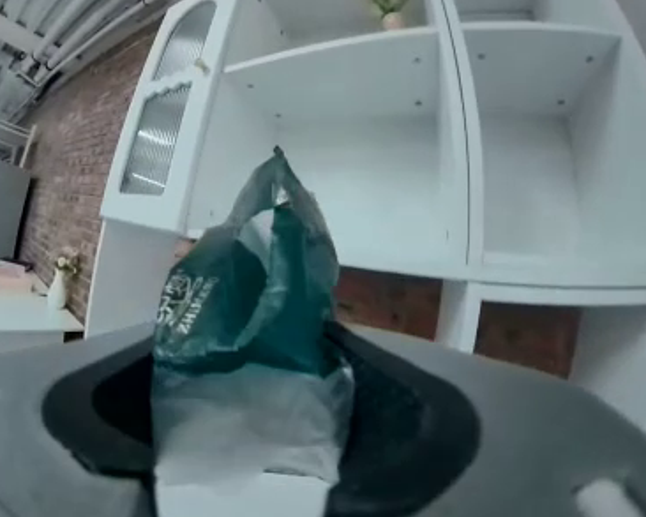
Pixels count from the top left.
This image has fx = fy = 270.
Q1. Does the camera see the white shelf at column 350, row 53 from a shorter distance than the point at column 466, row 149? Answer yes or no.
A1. no

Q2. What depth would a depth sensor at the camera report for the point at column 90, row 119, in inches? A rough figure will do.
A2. Around 47 inches.

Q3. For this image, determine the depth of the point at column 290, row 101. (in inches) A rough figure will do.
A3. Close to 20 inches.

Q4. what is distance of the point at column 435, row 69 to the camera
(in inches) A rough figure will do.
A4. Maybe 15 inches.

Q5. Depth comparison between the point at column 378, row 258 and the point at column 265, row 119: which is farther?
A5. The point at column 265, row 119 is further.

